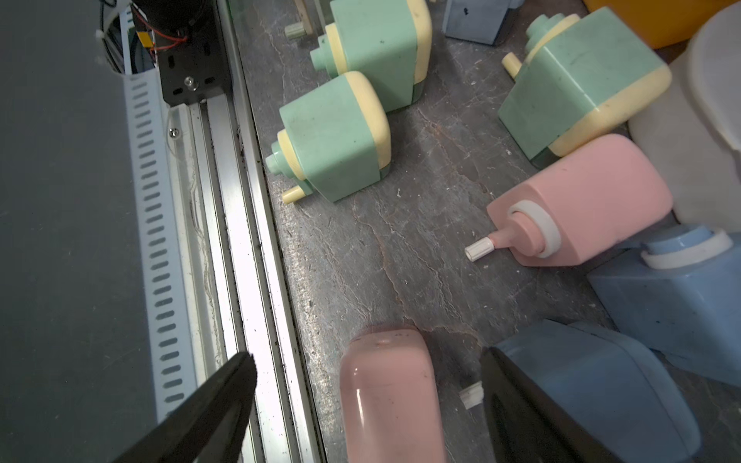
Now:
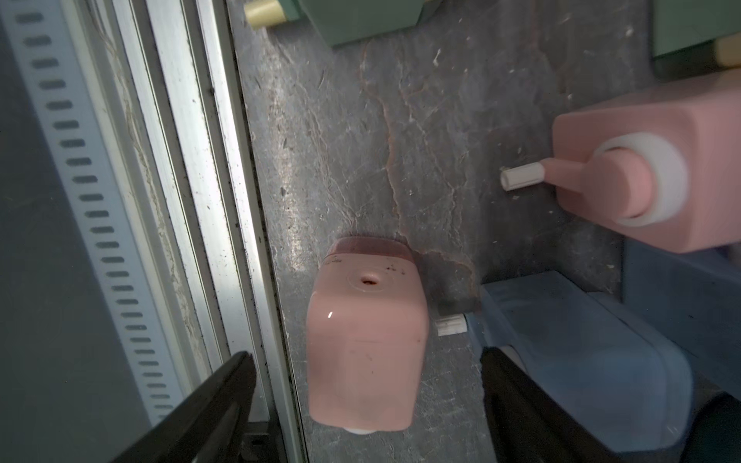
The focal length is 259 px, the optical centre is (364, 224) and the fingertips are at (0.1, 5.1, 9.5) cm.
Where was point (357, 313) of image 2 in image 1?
[374, 364]
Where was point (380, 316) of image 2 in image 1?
[391, 361]
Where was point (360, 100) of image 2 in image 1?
[356, 227]
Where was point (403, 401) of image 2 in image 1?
[431, 445]
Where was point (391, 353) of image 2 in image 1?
[407, 392]
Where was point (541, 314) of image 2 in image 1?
[534, 350]
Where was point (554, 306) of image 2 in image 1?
[544, 341]
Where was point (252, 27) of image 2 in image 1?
[285, 203]
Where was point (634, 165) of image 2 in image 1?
[523, 219]
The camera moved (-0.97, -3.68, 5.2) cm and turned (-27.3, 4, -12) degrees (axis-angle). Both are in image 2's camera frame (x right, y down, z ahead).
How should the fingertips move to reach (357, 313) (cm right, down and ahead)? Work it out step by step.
Same point in image 1: (374, 364)
Lens distortion: small
With the camera's turn undone = (374, 364) rotated by (27.3, -4, 12) degrees = (342, 227)
Disparity in y = 227 - 313 = -86 px
Pixels from centre = 227 - 224 = 3 px
Depth = (focal length × move down - pixels from centre × move ahead) / disparity = (259 × (-3.68) - 3 × 5.2) / (-86) = (-953.12 - 15.6) / (-86) = -968.72 / (-86) = 11.3 cm
Right of the camera ≈ -0.3 cm
Down from the camera ≈ 3.6 cm
Offset = (right, down, depth) - fingertips = (-0.3, 3.6, 11.3) - (0.1, 5.1, 9.5) = (-0.4, -1.5, 1.8) cm
Is that point where the fingertips would close? no
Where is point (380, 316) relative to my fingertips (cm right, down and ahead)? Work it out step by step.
Same point in image 1: (391, 361)
Lens distortion: small
With the camera's turn undone = (391, 361) rotated by (27.3, -4, 12) degrees = (357, 228)
Disparity in y = 228 - 316 = -88 px
Pixels from centre = 228 - 224 = 4 px
Depth = (focal length × move down - pixels from centre × move ahead) / disparity = (259 × (-3.68) - 4 × 5.2) / (-88) = (-953.12 - 20.8) / (-88) = -973.92 / (-88) = 11.1 cm
Right of the camera ≈ 0.7 cm
Down from the camera ≈ 3.7 cm
Offset = (right, down, depth) - fingertips = (0.7, 3.7, 11.1) - (0.1, 5.1, 9.5) = (0.6, -1.4, 1.6) cm
Is that point where the fingertips would close? no
